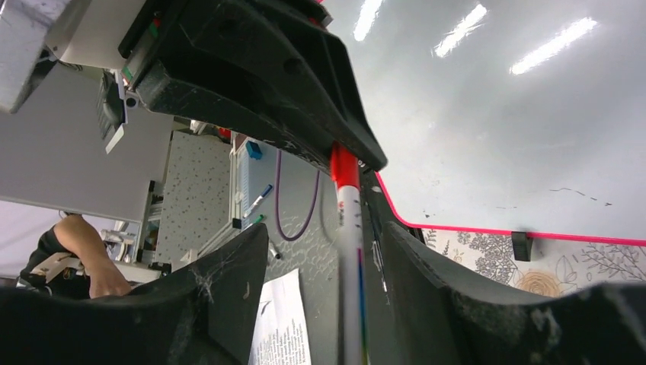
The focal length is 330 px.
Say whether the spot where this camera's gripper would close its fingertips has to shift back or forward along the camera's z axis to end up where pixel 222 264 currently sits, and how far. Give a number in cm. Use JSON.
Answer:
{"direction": "back", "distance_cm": 5.9}

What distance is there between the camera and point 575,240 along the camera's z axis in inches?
11.63

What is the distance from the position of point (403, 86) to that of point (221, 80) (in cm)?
23.5

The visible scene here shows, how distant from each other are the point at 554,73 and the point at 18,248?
9.311 feet

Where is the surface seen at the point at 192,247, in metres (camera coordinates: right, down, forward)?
(-0.935, 0.428, 2.293)

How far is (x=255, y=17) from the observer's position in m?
0.119

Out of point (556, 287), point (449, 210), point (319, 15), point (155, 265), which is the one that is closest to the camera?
point (319, 15)

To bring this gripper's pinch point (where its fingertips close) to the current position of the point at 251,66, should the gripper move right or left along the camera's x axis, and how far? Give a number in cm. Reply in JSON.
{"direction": "left", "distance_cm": 3.0}

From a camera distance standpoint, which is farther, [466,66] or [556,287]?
[556,287]

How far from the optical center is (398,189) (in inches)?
16.76

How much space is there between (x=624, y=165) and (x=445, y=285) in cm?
25.8

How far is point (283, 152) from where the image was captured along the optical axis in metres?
0.831

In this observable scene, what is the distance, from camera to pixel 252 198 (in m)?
0.890

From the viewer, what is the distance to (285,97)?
15.1cm

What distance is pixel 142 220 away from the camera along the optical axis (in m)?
2.221

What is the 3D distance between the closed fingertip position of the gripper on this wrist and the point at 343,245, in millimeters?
18

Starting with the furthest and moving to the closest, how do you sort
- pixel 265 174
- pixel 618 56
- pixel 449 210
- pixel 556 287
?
pixel 265 174, pixel 449 210, pixel 556 287, pixel 618 56

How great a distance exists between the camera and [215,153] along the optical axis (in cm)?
272.1

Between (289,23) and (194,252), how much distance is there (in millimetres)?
1041

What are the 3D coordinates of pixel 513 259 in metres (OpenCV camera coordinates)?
(0.205, 0.080, 0.357)

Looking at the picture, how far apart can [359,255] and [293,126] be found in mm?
77

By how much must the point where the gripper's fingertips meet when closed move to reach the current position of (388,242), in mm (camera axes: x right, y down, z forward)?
(24, 2, -27)

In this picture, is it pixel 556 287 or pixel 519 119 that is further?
pixel 556 287

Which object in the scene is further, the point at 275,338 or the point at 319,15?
the point at 275,338

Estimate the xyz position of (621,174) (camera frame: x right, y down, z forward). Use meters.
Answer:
(0.222, -0.009, 0.245)

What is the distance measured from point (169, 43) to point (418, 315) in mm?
128

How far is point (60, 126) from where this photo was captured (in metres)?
2.105
